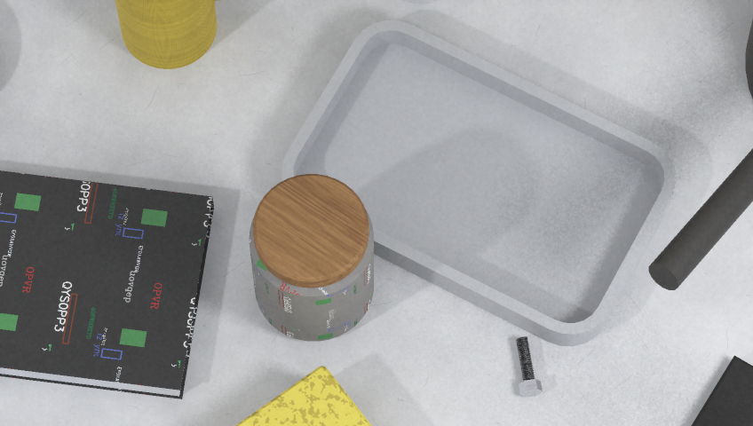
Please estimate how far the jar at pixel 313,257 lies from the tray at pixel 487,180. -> about 0.18 m
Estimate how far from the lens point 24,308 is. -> about 1.73 m
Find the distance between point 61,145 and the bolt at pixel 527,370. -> about 0.35 m
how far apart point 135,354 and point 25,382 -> about 0.08 m
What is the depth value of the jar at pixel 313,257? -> about 1.65 m
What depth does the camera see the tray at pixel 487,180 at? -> about 1.78 m
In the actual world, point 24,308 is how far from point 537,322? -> about 0.33 m
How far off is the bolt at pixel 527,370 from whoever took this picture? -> about 1.72 m
